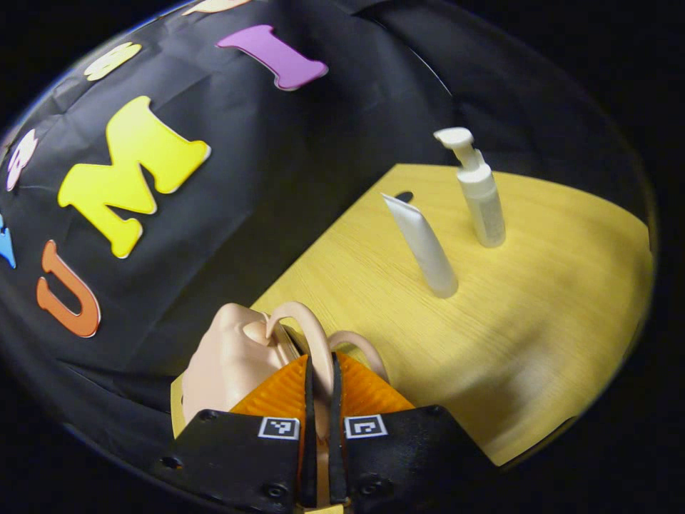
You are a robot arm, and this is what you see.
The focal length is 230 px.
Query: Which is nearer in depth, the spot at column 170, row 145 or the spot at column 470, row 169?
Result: the spot at column 470, row 169
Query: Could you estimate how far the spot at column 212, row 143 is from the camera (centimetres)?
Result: 29.9 centimeters
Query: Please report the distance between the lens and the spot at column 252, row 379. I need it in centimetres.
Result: 11.3 centimeters
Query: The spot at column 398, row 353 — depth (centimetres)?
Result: 24.7 centimeters
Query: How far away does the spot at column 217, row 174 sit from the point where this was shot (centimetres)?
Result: 33.0 centimeters
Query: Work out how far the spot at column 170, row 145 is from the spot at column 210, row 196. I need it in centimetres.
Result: 14.2 centimeters
